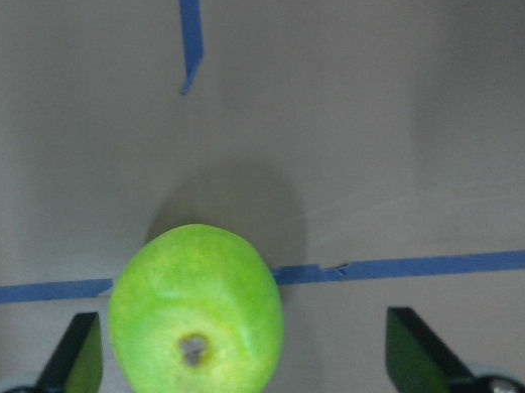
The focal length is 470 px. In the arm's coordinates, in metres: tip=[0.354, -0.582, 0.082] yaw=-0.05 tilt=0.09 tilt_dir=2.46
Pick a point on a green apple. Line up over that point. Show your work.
Green apple: pixel (195, 312)
Going straight down, the gripper lands at: (240, 297)
Gap right in the picture ≈ -0.017 m
Gap up in the picture ≈ -0.004 m
Picture right, in the arm's axes = (cos(yaw), sin(yaw)) = (cos(-0.05), sin(-0.05)) = (0.999, -0.050)
Picture up, in the arm's axes = (-sin(yaw), cos(yaw)) = (0.050, 0.999)
Move = gap right × picture right + gap up × picture up = -0.017 × (0.999, -0.050) + (-0.004) × (0.050, 0.999) = (-0.017, -0.003) m
New position = tip + move = (0.354, -0.582) + (-0.017, -0.003) = (0.337, -0.585) m
Distance to move = √((-0.017)² + (-0.003)²) = 0.017 m
Lined up to begin with (within 0.02 m)? 0.017 < 0.02, so yes
